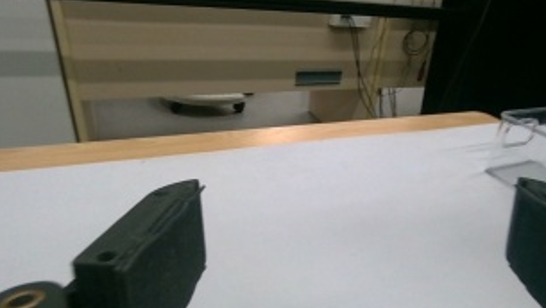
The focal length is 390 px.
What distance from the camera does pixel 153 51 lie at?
1.386m

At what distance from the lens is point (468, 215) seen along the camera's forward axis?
0.353 metres

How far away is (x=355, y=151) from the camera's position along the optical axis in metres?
0.469

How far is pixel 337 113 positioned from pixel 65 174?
173.4 cm

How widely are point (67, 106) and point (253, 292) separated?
1304 mm

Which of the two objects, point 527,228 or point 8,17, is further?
point 8,17

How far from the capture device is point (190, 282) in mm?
90

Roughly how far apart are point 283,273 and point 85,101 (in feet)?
4.399

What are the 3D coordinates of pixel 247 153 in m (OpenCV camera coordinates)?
(-0.027, -0.001, 0.446)

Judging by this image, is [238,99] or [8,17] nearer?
[8,17]

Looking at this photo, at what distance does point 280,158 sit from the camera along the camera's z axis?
0.439 metres

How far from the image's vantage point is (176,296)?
0.083 metres

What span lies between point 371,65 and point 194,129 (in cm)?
91.2

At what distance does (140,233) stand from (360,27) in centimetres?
162.2

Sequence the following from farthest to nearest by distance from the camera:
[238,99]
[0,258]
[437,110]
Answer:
[238,99] > [437,110] > [0,258]

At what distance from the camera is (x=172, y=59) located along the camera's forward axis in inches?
55.95

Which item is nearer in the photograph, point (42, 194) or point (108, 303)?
point (108, 303)

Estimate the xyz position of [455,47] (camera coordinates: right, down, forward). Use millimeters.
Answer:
(678, -396, 1397)

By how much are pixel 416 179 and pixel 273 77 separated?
120.7 centimetres

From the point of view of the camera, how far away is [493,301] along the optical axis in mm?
256

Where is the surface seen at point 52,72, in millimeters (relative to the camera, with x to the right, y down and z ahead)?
(-679, -251, 1301)

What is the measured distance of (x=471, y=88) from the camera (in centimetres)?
143.1

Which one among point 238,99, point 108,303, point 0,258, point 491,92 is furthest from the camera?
point 238,99
